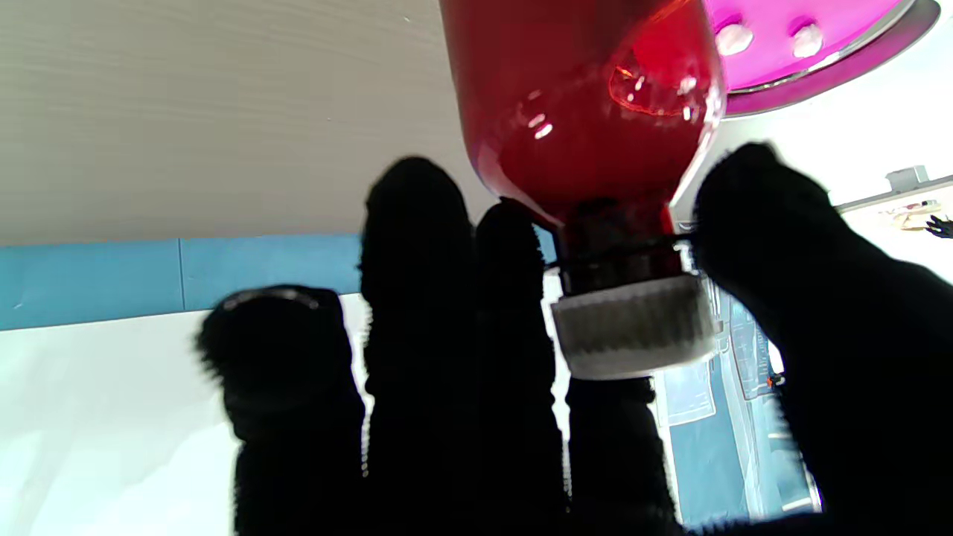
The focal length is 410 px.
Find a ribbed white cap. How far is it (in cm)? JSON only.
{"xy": [633, 328], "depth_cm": 8.1}
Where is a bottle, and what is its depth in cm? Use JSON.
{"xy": [587, 77], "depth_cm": 7.7}
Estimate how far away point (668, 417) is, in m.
0.861
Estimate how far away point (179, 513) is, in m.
0.400
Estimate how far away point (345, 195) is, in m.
0.360
